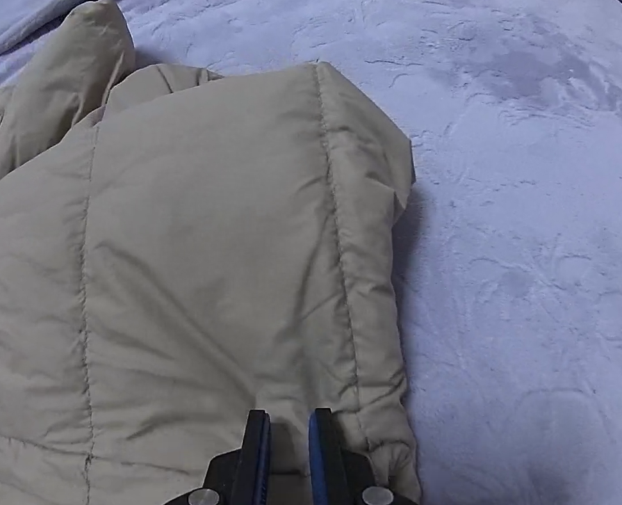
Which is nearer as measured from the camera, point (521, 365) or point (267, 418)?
point (267, 418)

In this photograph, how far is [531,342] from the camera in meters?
0.134

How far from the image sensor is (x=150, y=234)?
12.1 cm

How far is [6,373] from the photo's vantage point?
11.3 cm

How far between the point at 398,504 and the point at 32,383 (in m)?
0.127

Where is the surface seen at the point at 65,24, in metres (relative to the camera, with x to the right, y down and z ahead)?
(-0.143, -0.149, 0.177)

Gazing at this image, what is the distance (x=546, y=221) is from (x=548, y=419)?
0.086 m

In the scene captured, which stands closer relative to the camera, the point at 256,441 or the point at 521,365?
the point at 256,441

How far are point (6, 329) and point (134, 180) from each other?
0.260 ft

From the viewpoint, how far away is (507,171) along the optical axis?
167 mm

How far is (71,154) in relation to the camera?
15.4 cm

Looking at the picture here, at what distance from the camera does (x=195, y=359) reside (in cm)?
11.0

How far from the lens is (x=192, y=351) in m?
0.111

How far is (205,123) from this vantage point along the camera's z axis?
0.139 metres

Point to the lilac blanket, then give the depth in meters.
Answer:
[584,240], 0.149 meters

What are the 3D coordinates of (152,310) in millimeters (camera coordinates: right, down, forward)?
(-49, 17, 115)

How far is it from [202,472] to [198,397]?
0.074ft

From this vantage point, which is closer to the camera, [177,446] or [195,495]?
[195,495]
